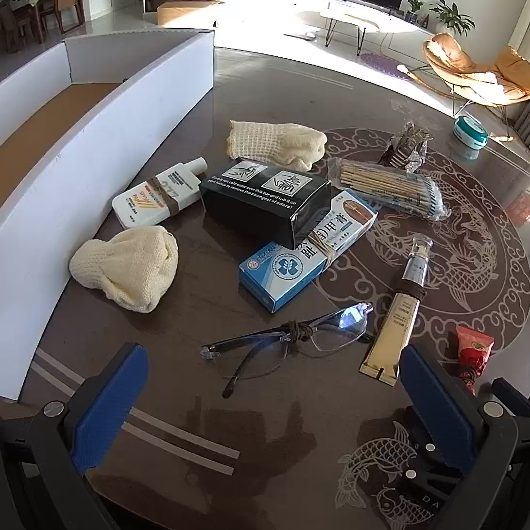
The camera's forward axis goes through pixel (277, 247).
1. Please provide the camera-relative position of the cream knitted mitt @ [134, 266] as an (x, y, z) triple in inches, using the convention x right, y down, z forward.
(-3.7, 0.2, 7.5)
